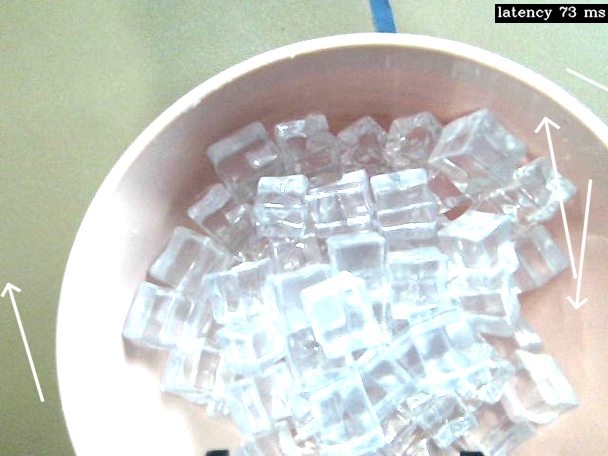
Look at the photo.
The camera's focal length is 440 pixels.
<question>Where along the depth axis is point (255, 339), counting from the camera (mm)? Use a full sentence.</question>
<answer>From the viewpoint of this photo, point (255, 339) is 185 mm away.</answer>
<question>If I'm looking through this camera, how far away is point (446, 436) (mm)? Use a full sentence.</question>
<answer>Point (446, 436) appears at a camera distance of 180 mm.</answer>
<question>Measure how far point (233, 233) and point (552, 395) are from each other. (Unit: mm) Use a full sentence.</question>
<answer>In the real scene, point (233, 233) and point (552, 395) are separated by 147 mm, point to point.</answer>
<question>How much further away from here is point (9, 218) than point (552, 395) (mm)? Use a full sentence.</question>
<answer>Relative to point (552, 395), point (9, 218) is further back by 61 mm.</answer>
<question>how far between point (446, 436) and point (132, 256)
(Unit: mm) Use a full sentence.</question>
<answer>A string stretched from point (446, 436) to point (132, 256) would measure 145 mm.</answer>
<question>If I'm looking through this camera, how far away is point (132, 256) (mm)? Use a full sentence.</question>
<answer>The distance from the camera to point (132, 256) comes out to 166 mm.</answer>
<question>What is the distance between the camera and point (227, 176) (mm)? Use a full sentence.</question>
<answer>The scene depth at point (227, 176) is 173 mm.</answer>
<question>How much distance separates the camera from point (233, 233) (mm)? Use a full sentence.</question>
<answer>In this image, the depth of point (233, 233) is roughly 189 mm.</answer>
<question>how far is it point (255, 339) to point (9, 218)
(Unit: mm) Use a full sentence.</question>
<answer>The vector from point (255, 339) to point (9, 218) has a length of 157 mm.</answer>
